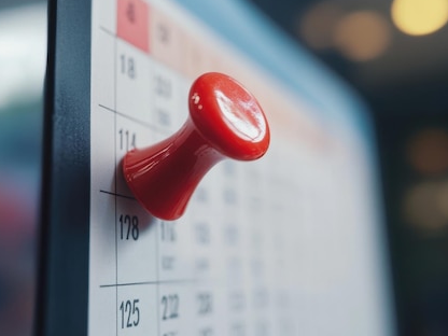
How far back from the lens is the red pushpin?
=> From where the picture was taken, the red pushpin is about 61 millimeters away.
Range to point 114,26?
=> The image puts point 114,26 at a depth of 67 millimeters.
How far does the red pushpin at 197,145 sit from point 220,197?
=> distance from point 220,197 to the red pushpin at 197,145 is roughly 23 millimeters
Distance of point 105,36 from the lens?
=> Along the camera's viewing axis, point 105,36 is 66 millimeters out.
